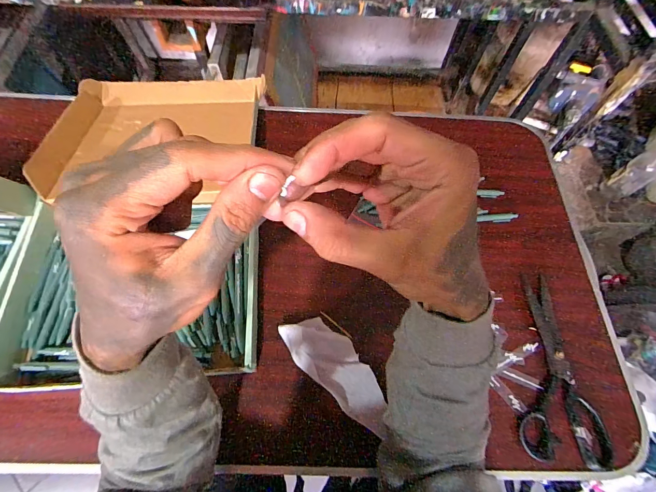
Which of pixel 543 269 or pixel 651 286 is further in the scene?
pixel 651 286

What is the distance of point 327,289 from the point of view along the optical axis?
0.486 metres

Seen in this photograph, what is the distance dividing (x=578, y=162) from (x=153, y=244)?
1.554m

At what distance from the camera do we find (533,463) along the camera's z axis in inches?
15.78

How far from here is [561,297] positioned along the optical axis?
48.2 cm

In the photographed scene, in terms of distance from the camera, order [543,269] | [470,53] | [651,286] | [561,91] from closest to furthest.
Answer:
1. [543,269]
2. [651,286]
3. [561,91]
4. [470,53]

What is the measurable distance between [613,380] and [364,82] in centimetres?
142.6

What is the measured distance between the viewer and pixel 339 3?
2.271 feet

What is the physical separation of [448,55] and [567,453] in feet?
4.899

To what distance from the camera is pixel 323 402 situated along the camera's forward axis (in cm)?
42.0

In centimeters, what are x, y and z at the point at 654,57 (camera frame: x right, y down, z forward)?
(57.7, -33.3, 57.9)

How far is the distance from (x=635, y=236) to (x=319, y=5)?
1.300 meters

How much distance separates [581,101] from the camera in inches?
44.10

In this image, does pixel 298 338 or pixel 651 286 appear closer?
pixel 298 338

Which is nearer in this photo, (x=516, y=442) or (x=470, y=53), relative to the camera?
(x=516, y=442)

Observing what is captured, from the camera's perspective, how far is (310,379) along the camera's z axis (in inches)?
17.04

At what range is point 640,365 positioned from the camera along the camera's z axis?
2.471ft

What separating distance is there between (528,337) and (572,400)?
8.8cm

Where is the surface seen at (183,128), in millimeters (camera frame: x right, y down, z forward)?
(-278, -227, 632)

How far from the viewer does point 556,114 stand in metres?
1.227

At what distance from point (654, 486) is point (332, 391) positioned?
2.836 feet

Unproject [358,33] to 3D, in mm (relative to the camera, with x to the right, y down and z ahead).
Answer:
(129, -903, 1394)

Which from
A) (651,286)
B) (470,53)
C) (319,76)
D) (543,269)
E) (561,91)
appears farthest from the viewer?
(319,76)
